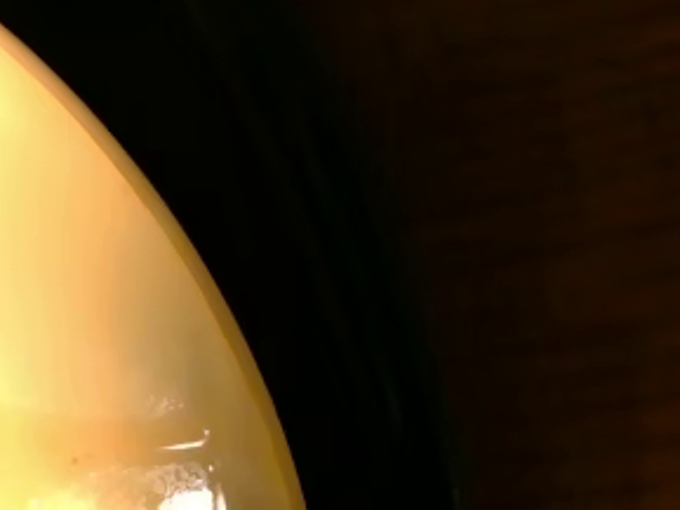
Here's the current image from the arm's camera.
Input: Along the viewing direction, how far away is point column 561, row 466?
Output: The camera is 9.9 centimeters from point column 561, row 466.
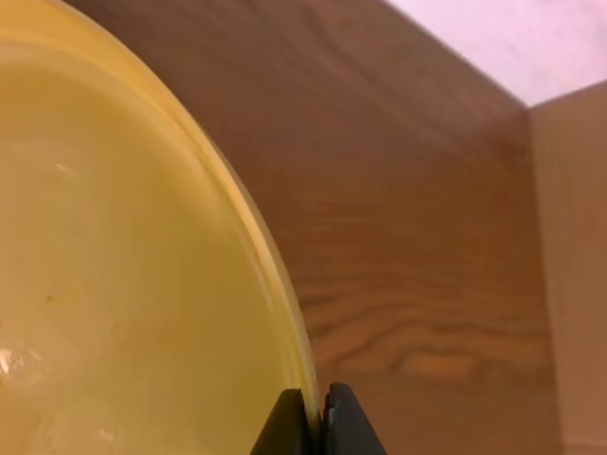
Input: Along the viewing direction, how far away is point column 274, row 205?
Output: The camera is 38.1 centimeters from point column 274, row 205.
